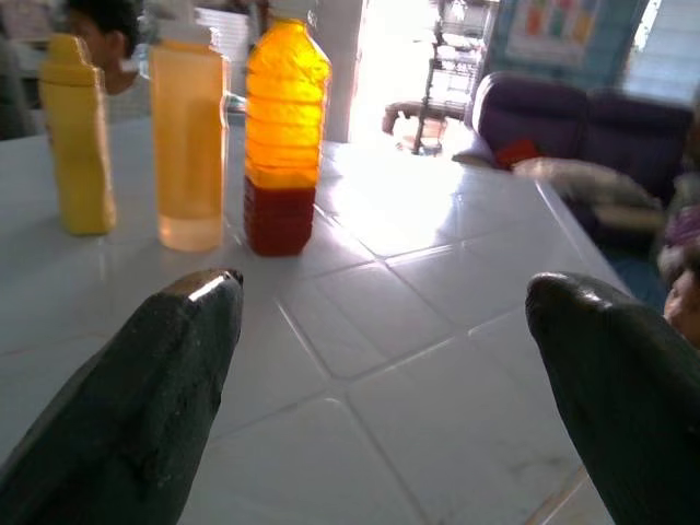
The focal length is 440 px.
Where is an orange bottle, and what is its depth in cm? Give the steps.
Position in the image: (288, 66)
Opposite edges: (246, 126), (321, 128)
Span in pixels = √((321 − 246)² + (128 − 126)²) = 75 px
Actual span ≈ 5.9 cm
Depth = focal length × actual span ÷ span in pixels = 440 × 5.9 ÷ 75 = 34.6 cm
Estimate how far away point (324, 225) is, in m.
0.457
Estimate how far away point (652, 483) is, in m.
0.064
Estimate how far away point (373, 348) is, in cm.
27.7
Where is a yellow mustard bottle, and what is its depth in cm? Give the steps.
Position in the image: (71, 86)
Opposite edges: (66, 34), (85, 234)
Span in pixels = √((85 − 66)² + (234 − 34)²) = 201 px
Actual span ≈ 15.1 cm
Depth = focal length × actual span ÷ span in pixels = 440 × 15.1 ÷ 201 = 33.1 cm
